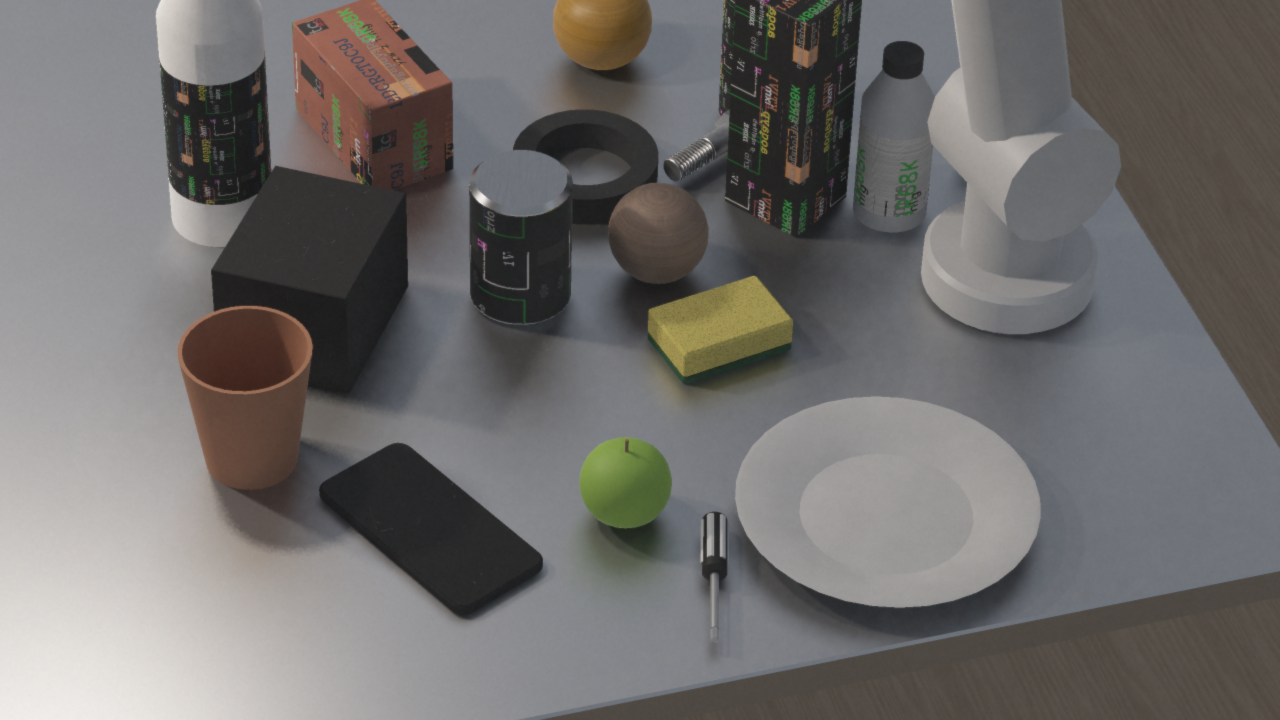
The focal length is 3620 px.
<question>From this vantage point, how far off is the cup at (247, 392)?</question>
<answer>2.42m</answer>
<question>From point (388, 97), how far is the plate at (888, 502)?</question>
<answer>0.50m</answer>
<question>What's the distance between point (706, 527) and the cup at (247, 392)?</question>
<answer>0.32m</answer>
